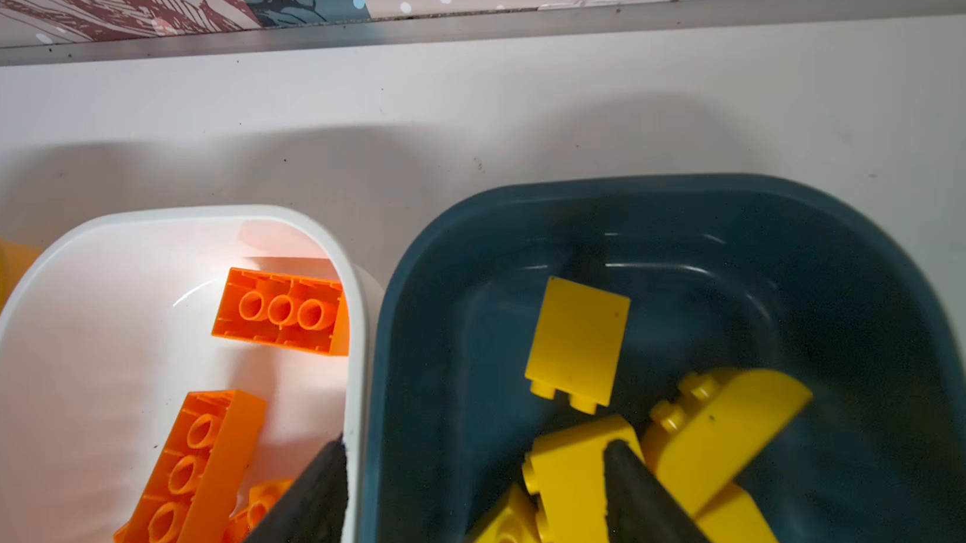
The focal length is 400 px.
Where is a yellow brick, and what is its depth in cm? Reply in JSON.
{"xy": [578, 338], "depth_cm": 15.2}
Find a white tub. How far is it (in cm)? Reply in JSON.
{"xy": [103, 346], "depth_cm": 19.1}
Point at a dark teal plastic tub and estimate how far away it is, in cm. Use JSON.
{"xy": [758, 275], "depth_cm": 16.0}
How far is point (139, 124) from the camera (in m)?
0.265
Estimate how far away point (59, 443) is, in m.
0.176
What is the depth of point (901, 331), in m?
0.114
